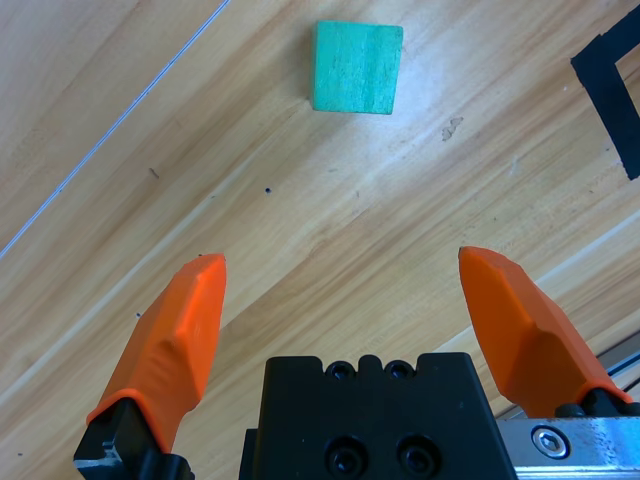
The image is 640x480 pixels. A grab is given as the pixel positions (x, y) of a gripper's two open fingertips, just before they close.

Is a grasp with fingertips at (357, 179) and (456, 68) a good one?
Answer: No

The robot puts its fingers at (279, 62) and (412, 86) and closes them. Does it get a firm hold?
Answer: Yes

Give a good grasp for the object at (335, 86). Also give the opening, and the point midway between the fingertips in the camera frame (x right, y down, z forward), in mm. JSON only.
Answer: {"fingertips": [[289, 63], [404, 71]], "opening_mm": 64, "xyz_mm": [16, -96, 214]}

